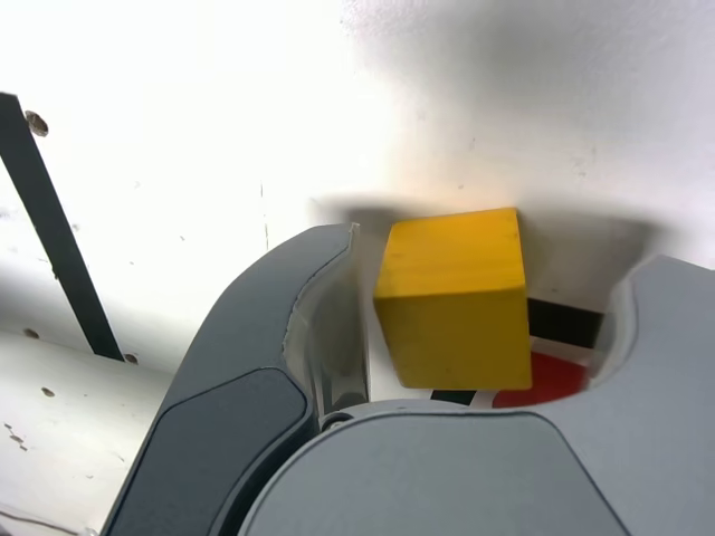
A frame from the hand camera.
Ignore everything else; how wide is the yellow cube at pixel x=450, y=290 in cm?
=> around 3.9 centimetres
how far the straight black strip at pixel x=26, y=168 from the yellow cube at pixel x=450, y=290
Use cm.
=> around 17.4 centimetres
